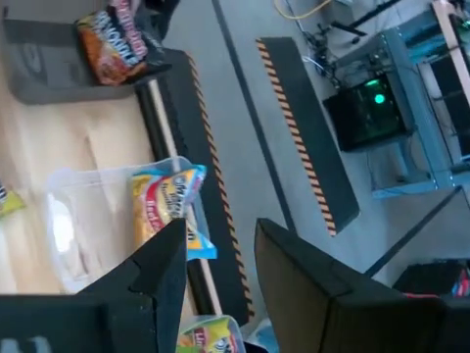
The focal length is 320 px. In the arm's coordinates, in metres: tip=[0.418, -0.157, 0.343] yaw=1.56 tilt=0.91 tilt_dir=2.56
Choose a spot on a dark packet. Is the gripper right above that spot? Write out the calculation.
Dark packet: at (123, 49)
Where the gripper would land: (33, 279)
Gap right in the picture ~ 0.045 m
Gap up in the picture ~ 0.297 m
Picture right, in the arm's axes = (cos(yaw), sin(yaw)) = (cos(1.56), sin(1.56)) = (0.011, 1.000)
Picture up, in the arm's axes = (-sin(yaw), cos(yaw)) = (-1.000, 0.011)
Move = gap right * picture right + gap up * picture up = 0.045 * (0.011, 1.000) + 0.297 * (-1.000, 0.011) = (-0.297, 0.048) m
Target = tip + move = (0.418, -0.157) + (-0.297, 0.048) = (0.121, -0.109) m
Distance to move = sqrt((-0.297)**2 + 0.048**2) = 0.301 m
Lined up (within 0.02 m)? 0.301 >= 0.02, so no
